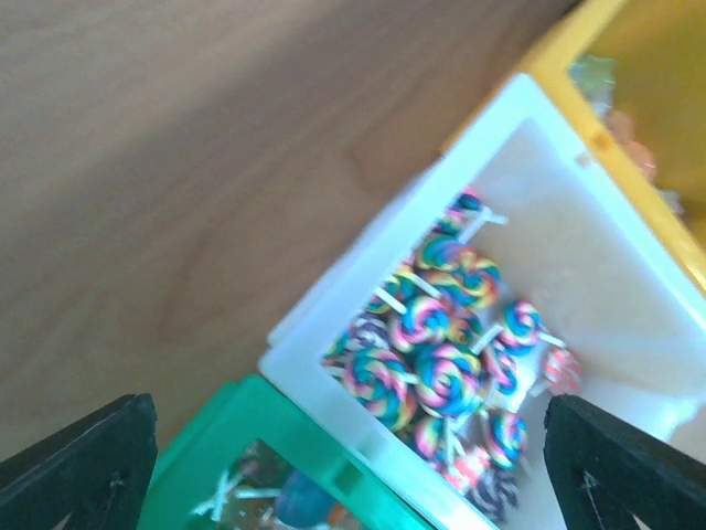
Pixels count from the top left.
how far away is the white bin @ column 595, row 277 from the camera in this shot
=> About 16.1 centimeters.
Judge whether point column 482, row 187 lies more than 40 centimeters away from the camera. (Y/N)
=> N.
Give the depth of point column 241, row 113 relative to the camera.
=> About 18.2 centimeters.
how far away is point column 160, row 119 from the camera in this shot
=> About 17.0 centimeters.
